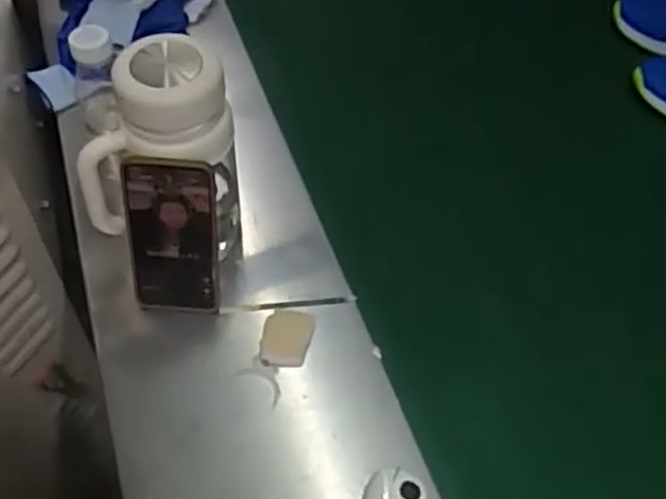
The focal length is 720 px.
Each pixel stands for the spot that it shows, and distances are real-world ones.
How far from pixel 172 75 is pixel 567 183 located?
1.313 ft

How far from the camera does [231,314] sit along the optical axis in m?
0.684

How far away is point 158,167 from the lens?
587 mm

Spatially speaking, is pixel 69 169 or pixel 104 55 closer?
pixel 104 55

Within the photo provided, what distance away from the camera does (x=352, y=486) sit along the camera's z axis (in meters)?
0.591

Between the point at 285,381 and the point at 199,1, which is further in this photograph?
the point at 199,1

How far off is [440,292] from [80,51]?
44.9 centimetres

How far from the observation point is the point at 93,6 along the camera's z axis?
89.1cm

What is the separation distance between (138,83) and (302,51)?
37.7cm

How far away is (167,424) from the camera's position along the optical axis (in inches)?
24.23

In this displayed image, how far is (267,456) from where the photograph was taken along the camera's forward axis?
0.604m

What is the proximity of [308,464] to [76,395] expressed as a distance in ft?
1.639

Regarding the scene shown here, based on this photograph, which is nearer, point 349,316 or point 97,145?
point 97,145

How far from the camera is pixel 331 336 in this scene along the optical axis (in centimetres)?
66.9

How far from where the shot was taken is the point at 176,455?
0.599 m

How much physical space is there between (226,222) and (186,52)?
0.208 meters

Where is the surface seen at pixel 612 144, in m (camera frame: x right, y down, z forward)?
(0.280, -0.105, 0.725)

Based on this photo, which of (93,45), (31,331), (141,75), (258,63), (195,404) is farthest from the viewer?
(258,63)

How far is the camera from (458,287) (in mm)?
787

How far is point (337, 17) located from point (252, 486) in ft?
1.838

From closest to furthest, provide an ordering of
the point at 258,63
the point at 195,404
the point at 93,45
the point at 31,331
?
the point at 195,404 < the point at 93,45 < the point at 31,331 < the point at 258,63

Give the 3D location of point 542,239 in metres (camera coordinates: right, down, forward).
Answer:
(0.219, -0.010, 0.760)

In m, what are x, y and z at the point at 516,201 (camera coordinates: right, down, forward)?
(0.185, -0.049, 0.730)
